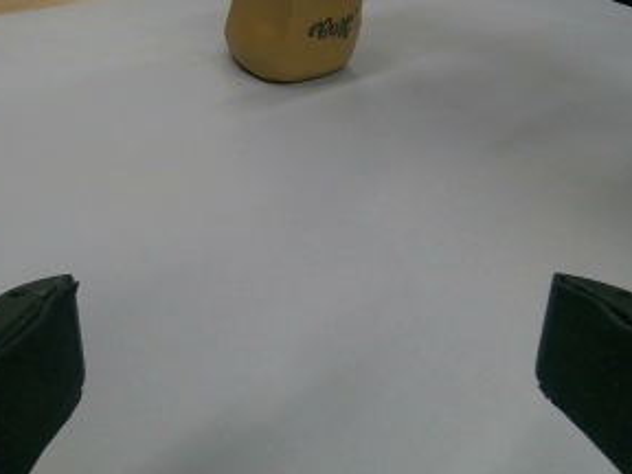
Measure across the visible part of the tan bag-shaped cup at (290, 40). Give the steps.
Actual size ≈ 7.9 cm
Opposite edges: (227, 40), (354, 40)
Size in the image = 354 − 227 = 127 px
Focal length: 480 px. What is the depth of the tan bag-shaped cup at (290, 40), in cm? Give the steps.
Depth = focal length × actual size ÷ size in the image = 480 × 7.9 ÷ 127 = 29.9 cm
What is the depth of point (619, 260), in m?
0.210
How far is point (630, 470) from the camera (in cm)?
7.3
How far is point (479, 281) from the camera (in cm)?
19.3
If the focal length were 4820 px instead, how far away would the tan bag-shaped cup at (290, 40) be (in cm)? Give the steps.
Depth = focal length × actual size ÷ size in the image = 4820 × 7.9 ÷ 127 = 299.8 cm
